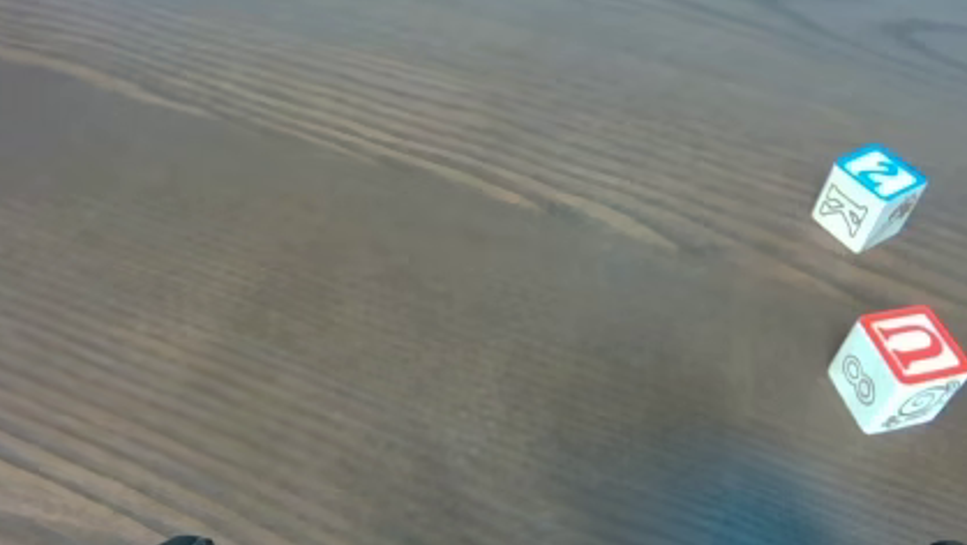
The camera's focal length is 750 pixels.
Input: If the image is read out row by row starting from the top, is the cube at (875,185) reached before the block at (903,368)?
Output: Yes
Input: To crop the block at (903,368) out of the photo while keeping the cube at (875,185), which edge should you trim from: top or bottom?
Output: Bottom
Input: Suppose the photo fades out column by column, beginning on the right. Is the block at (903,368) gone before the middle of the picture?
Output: Yes
